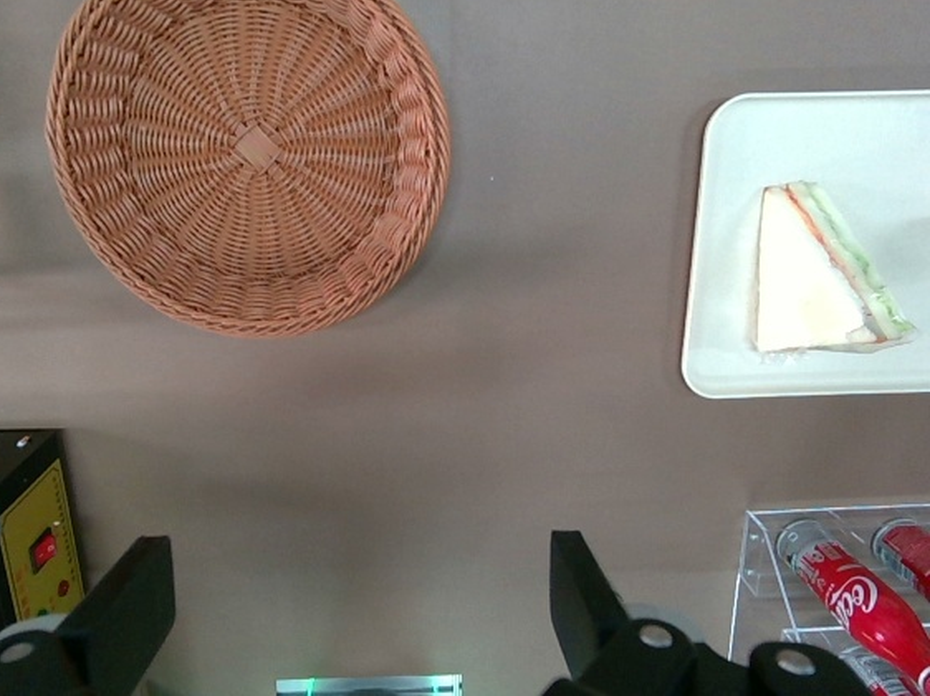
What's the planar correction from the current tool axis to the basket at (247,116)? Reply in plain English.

Shift it 110 millimetres left and 145 millimetres up.

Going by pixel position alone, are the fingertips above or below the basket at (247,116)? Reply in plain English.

The fingertips appear below the basket at (247,116) in the image.

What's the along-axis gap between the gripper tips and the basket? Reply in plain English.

About 372 millimetres along the axis.

